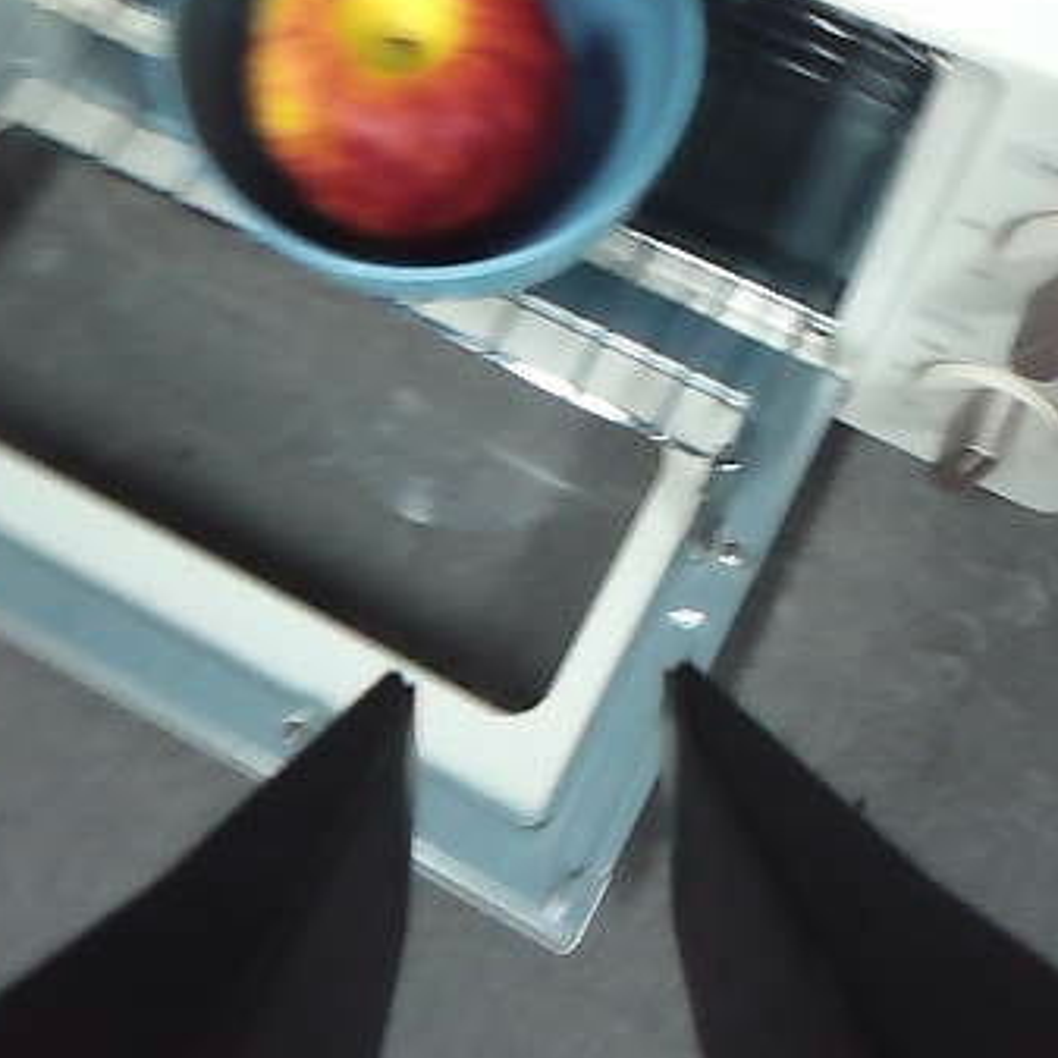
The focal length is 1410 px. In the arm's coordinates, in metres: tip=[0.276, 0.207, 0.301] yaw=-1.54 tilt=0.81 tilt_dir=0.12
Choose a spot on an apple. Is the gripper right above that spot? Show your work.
Apple: at (400, 76)
Spot straight below the gripper: (614, 936)
Gap right in the image ~ -0.041 m
Gap up in the image ~ 0.161 m
Image right, in the arm's axes = (cos(yaw), sin(yaw)) = (cos(-1.54), sin(-1.54)) = (0.031, -1.000)
Image up, in the arm's axes = (-sin(yaw), cos(yaw)) = (1.000, 0.031)
Move = gap right * image right + gap up * image up = -0.041 * (0.031, -1.000) + 0.161 * (1.000, 0.031) = (0.160, 0.046) m
Goal = tip + move = (0.276, 0.207) + (0.160, 0.046) = (0.436, 0.253) m
Distance to move = sqrt(0.160**2 + 0.046**2) = 0.166 m
Lined up (within 0.02 m)? 0.166 >= 0.02, so no
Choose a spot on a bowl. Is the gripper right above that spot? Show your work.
Bowl: at (642, 32)
Spot straight below the gripper: (614, 936)
Gap right in the image ~ 0.012 m
Gap up in the image ~ 0.180 m
Image right, in the arm's axes = (cos(yaw), sin(yaw)) = (cos(-1.54), sin(-1.54)) = (0.031, -1.000)
Image up, in the arm's axes = (-sin(yaw), cos(yaw)) = (1.000, 0.031)
Move = gap right * image right + gap up * image up = 0.012 * (0.031, -1.000) + 0.180 * (1.000, 0.031) = (0.180, -0.006) m
Goal = tip + move = (0.276, 0.207) + (0.180, -0.006) = (0.456, 0.201) m
Distance to move = sqrt(0.180**2 + (-0.006)**2) = 0.180 m
Lined up (within 0.02 m)? 0.180 >= 0.02, so no
